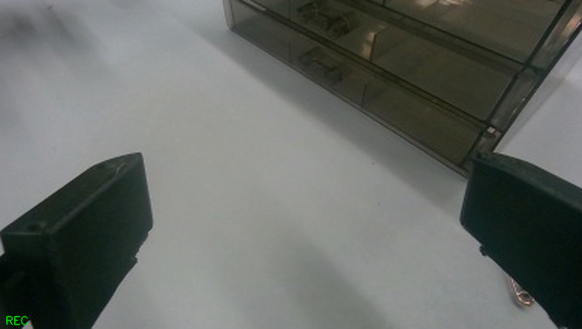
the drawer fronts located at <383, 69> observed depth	18.8 centimetres.
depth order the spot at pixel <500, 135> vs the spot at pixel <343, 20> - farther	The spot at pixel <343, 20>.
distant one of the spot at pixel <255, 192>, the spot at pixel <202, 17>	The spot at pixel <202, 17>.
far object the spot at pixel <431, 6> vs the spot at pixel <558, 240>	The spot at pixel <431, 6>.
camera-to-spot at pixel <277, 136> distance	21.0 centimetres.
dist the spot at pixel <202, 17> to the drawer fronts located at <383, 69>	20.8 centimetres.
